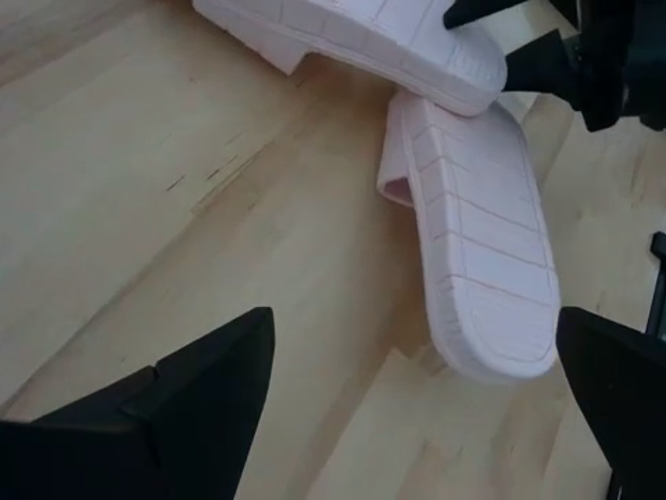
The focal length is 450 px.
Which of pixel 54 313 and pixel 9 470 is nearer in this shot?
pixel 9 470

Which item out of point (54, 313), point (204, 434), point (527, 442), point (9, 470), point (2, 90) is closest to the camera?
point (9, 470)

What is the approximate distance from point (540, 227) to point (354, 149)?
0.444 ft

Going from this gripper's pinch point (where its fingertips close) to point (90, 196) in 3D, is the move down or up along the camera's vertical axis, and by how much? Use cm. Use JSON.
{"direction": "up", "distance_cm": 4.8}

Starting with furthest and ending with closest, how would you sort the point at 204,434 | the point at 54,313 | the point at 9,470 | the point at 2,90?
the point at 2,90 → the point at 54,313 → the point at 204,434 → the point at 9,470

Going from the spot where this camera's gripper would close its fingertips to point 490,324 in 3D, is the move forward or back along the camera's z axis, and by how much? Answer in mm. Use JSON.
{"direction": "forward", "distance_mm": 118}

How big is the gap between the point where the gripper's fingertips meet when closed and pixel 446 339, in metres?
0.12

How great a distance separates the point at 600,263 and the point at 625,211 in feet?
0.26

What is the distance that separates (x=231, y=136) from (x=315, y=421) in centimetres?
17.6

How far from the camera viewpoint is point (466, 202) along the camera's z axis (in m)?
0.25

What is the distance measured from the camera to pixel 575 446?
0.30 m

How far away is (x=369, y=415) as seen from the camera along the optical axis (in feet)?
0.85

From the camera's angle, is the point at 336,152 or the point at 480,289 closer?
the point at 480,289

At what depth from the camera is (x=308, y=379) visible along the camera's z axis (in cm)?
25.4

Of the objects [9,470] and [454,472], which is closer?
[9,470]

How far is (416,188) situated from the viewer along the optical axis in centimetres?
25.9

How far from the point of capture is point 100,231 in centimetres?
24.1

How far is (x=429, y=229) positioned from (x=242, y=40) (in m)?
0.18

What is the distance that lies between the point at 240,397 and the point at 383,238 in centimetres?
22.2

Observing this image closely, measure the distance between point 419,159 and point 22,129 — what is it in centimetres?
20.9

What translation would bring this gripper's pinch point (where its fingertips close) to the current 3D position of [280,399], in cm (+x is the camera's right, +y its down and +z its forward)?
(-4.9, 6.0, 13.8)

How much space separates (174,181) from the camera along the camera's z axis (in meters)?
0.26

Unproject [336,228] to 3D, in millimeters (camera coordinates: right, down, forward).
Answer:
(3, -14, 290)

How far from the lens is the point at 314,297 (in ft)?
0.89

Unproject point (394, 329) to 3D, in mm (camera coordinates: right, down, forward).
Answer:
(40, 51, 283)

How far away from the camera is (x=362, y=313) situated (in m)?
0.28

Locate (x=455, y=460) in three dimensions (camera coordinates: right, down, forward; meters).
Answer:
(0.076, 0.130, 0.270)
